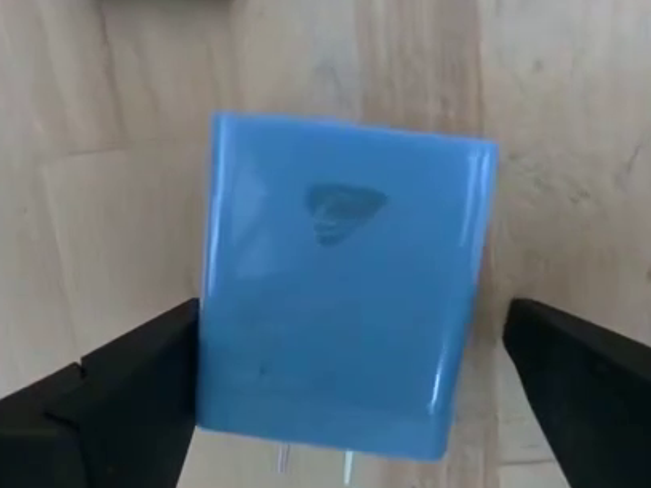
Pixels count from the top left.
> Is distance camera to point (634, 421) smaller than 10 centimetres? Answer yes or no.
yes
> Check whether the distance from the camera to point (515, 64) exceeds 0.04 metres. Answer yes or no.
yes
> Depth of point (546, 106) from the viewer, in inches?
~3.1 inches
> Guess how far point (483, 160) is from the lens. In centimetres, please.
~6.9 centimetres
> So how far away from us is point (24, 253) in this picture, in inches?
~3.4 inches
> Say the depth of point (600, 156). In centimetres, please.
~8.0 centimetres
